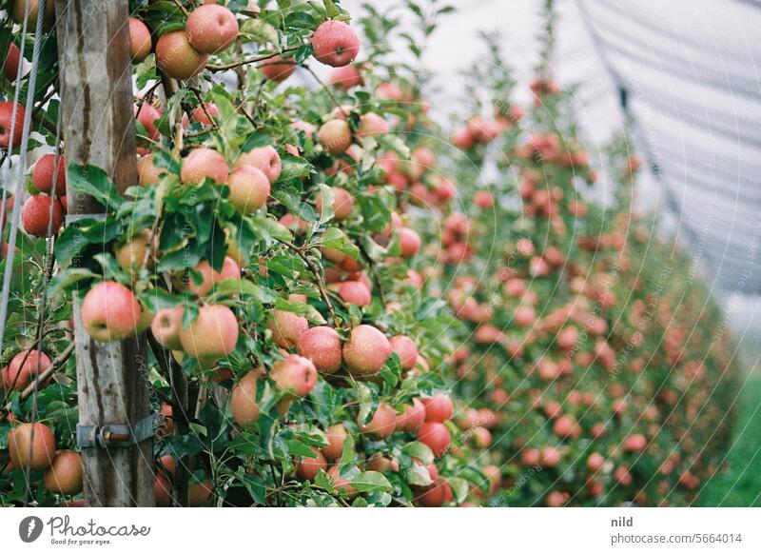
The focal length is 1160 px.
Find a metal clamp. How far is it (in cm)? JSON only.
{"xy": [115, 434], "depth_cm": 147.8}
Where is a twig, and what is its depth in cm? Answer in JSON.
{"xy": [247, 61], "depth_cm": 158.9}
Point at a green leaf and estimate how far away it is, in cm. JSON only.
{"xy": [69, 279], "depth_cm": 137.0}
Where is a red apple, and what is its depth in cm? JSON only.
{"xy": [110, 311], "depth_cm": 133.8}
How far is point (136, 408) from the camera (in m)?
1.500
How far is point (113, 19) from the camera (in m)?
1.472
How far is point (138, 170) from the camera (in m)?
1.520
